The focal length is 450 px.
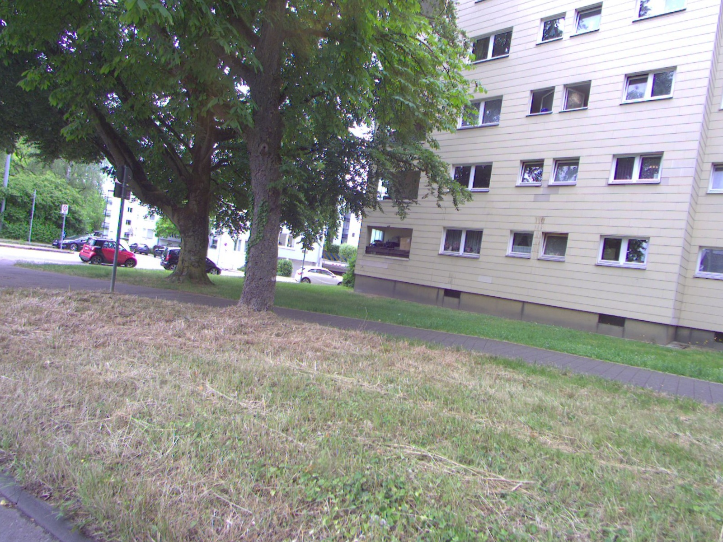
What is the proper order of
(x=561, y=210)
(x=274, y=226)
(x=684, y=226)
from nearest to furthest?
1. (x=274, y=226)
2. (x=684, y=226)
3. (x=561, y=210)

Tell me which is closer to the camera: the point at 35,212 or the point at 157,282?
the point at 157,282

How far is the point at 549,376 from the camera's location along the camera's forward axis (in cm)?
654

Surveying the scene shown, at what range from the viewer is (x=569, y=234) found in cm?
1597

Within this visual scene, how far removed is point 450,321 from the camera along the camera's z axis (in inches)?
539

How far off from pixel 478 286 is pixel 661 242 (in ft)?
20.8

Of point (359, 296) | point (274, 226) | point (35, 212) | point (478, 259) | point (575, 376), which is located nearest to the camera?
point (575, 376)

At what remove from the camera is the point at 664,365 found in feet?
29.1

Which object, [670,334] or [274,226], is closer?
[274,226]

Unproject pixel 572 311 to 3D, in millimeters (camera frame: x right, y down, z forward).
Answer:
(7389, 1381, 15595)

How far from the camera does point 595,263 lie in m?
15.2

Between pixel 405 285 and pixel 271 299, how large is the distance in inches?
515

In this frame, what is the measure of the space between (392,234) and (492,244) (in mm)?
6731

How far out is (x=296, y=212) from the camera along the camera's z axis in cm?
1807

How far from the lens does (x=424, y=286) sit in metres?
19.9

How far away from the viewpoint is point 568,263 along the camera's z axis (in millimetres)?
15757

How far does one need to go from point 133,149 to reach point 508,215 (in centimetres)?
1420

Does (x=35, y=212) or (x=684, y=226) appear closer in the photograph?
(x=684, y=226)

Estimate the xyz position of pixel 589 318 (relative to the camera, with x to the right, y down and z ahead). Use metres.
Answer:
(7.77, 1.58, 15.19)

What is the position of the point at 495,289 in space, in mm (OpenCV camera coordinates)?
(5284, 717, 17554)

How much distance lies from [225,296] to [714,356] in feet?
44.9

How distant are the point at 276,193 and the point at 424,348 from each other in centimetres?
366

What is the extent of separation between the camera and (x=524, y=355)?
8462 millimetres
